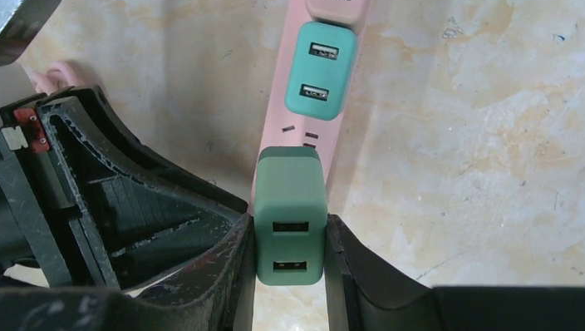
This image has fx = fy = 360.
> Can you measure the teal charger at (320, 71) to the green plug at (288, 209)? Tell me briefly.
Looks like 0.069 metres.
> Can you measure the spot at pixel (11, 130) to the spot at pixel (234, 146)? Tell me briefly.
Looks like 0.128 metres.
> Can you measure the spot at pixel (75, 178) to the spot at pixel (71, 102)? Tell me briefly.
Looks like 0.034 metres.
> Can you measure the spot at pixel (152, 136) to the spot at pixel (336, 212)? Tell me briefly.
Looks like 0.145 metres.
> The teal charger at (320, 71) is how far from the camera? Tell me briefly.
0.159 metres or so.
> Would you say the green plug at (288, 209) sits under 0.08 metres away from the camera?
No
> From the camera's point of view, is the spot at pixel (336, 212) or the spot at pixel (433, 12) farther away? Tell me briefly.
The spot at pixel (336, 212), by depth.
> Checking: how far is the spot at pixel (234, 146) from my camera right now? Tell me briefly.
About 0.254 metres from the camera.
